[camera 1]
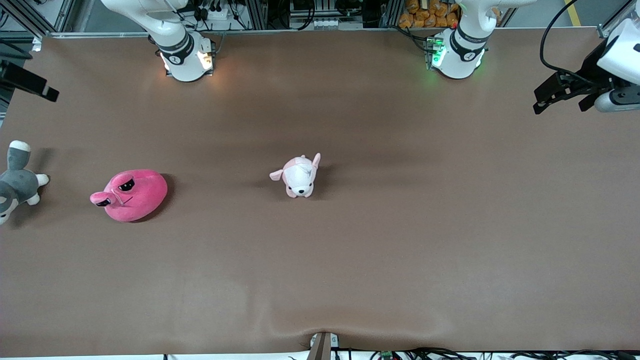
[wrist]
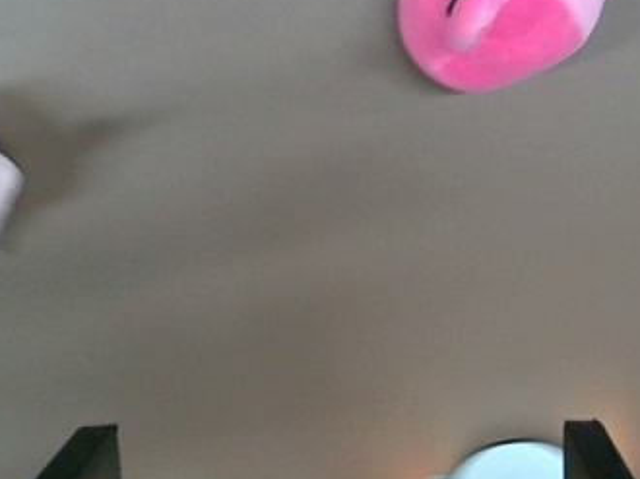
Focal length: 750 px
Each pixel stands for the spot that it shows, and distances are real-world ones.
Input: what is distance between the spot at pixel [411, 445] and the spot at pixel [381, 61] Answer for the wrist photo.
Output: Approx. 418 millimetres
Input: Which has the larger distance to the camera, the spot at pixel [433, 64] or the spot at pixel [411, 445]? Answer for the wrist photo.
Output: The spot at pixel [411, 445]
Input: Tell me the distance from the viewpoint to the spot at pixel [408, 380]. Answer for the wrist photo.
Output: Approx. 799 millimetres
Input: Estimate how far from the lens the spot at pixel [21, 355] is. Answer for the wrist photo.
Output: Approx. 837 millimetres
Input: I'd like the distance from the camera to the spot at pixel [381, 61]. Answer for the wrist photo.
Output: Approx. 667 millimetres
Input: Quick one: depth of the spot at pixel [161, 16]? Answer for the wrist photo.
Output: Approx. 674 millimetres
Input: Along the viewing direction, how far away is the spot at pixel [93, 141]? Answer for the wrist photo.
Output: Approx. 730 millimetres
